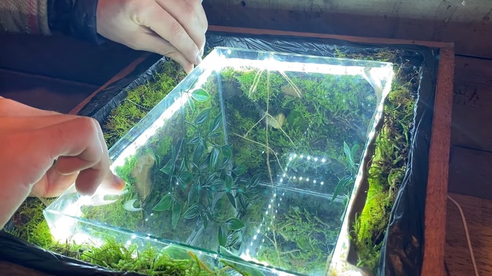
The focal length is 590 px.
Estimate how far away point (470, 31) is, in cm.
98.5
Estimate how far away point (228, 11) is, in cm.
113.3
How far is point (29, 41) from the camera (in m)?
1.177
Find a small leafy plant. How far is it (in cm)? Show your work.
Position in the image: (206, 178)
Endpoints: (191, 93), (221, 246)
Span in the image = √((221 - 191)² + (246 - 93)²) = 156 px
Actual span ≈ 24.0 cm
Distance = focal length × actual span / span in the image = 590 × 24.0 / 156 = 90.8 cm
